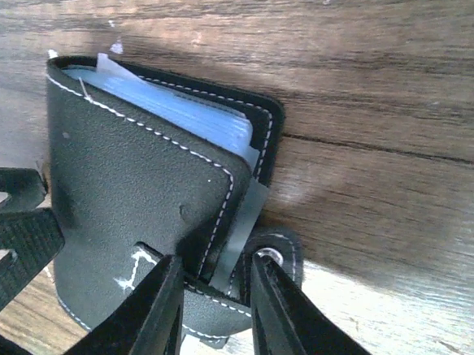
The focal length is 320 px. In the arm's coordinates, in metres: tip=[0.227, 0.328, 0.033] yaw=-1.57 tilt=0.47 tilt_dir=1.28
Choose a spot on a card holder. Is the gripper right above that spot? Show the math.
Card holder: at (136, 179)
Going straight down, the gripper lands at: (217, 274)
Error right in the picture ≈ -0.024 m
Error up in the picture ≈ 0.028 m
Picture right, in the arm's axes = (cos(yaw), sin(yaw)) = (cos(-1.57), sin(-1.57)) = (0.001, -1.000)
Picture up, in the arm's axes = (-sin(yaw), cos(yaw)) = (1.000, 0.001)
Move = error right · picture right + error up · picture up = -0.024 · (0.001, -1.000) + 0.028 · (1.000, 0.001) = (0.028, 0.024) m
New position = tip + move = (0.227, 0.328) + (0.028, 0.024) = (0.255, 0.352) m
Length of the move = √(0.028² + 0.024²) = 0.037 m
Lined up (within 0.02 m)? 0.037 ≥ 0.02, so no
